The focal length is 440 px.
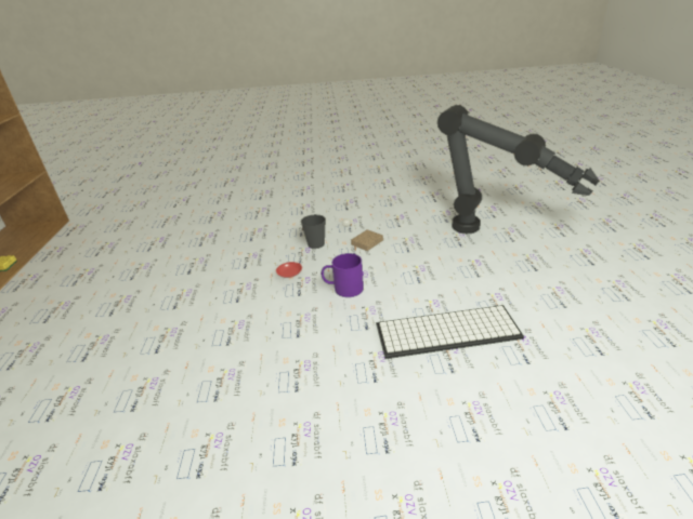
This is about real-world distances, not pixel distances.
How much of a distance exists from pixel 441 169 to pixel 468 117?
712mm

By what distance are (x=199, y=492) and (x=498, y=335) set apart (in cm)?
74.7

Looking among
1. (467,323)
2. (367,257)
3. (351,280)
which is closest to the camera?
(467,323)

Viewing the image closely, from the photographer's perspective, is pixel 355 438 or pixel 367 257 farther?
pixel 367 257

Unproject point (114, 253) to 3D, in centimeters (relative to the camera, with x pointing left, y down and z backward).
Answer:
(83.3, -2.3, -163.1)

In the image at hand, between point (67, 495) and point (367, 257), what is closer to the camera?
point (67, 495)

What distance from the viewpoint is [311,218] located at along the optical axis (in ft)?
5.144

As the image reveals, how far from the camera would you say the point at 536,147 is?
4.271 feet

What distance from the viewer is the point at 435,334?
112.2cm

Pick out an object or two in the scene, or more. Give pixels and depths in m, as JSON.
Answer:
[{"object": "bowl", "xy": [289, 269], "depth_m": 1.448}, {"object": "keyboard", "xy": [447, 331], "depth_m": 1.124}, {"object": "mug", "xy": [345, 278], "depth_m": 1.266}, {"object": "cup", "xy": [315, 231], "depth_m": 1.509}]

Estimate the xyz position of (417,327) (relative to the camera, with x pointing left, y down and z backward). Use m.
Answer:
(-0.188, 0.177, -1.152)

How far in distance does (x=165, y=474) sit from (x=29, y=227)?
4.779 ft

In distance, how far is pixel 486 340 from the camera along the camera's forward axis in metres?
1.091

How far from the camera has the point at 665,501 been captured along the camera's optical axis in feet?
2.441

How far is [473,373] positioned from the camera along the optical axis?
1021mm

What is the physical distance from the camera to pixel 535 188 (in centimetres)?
184.7

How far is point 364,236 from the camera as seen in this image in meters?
1.559

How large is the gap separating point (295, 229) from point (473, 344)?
0.852 m
